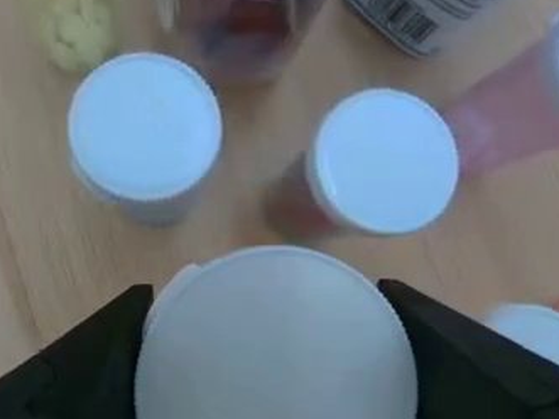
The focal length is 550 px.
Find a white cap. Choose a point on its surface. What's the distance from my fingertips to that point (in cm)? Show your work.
Where the fingertips would meet: at (261, 306), depth ≈ 10.9 cm
White cap: at (382, 168), depth ≈ 9.5 cm
Forward = object depth - fingertip depth = 9.5 - 10.9 = -1.4 cm
Right of the fingertips ≈ 2.0 cm
Down from the fingertips ≈ -2.6 cm
Straight-line distance = sqrt(forward^2 + right^2 + down^2) = sqrt((-1.4)^2 + 2.0^2 + (-2.6)^2) = 3.6 cm
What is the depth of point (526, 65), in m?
0.112
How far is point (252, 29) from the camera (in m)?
0.112
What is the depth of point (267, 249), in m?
0.083
